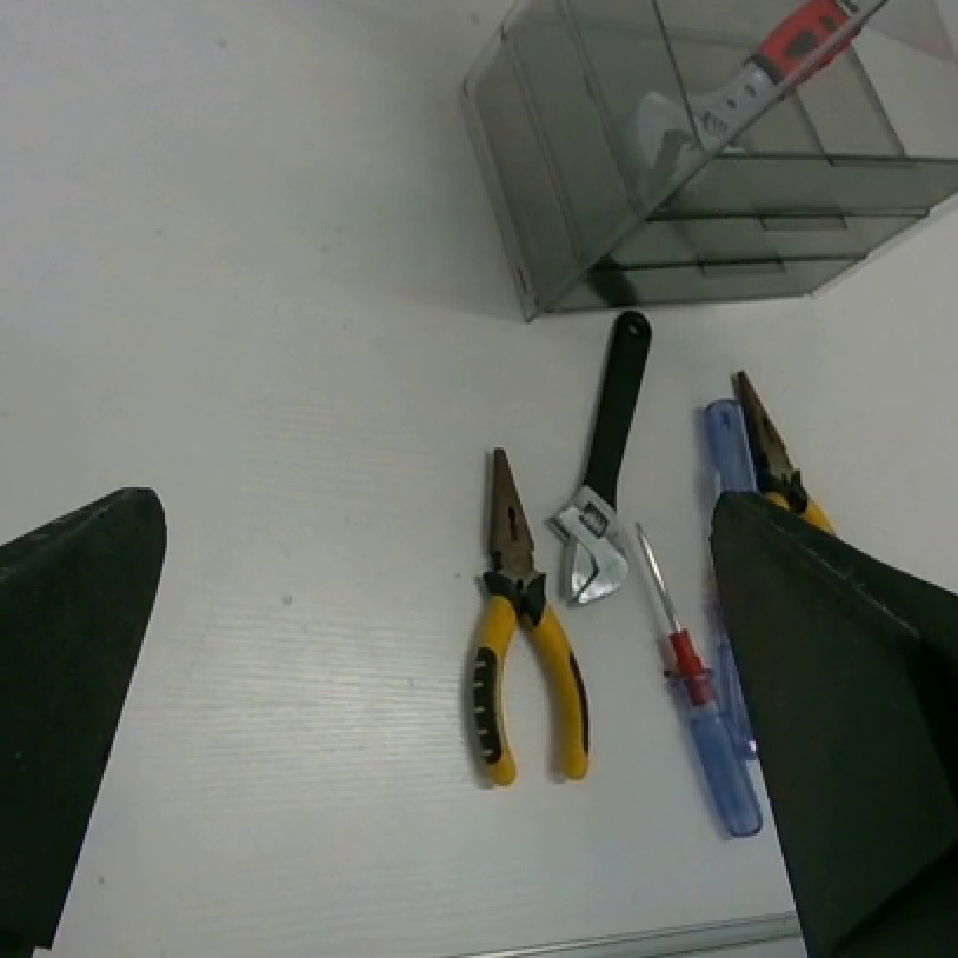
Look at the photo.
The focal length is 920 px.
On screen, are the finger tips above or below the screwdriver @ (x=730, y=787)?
Above
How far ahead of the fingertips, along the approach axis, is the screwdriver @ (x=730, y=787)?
6.0 cm
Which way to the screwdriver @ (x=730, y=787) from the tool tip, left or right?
Right
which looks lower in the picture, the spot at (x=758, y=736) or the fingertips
The spot at (x=758, y=736)
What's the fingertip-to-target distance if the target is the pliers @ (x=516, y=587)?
30.7 cm
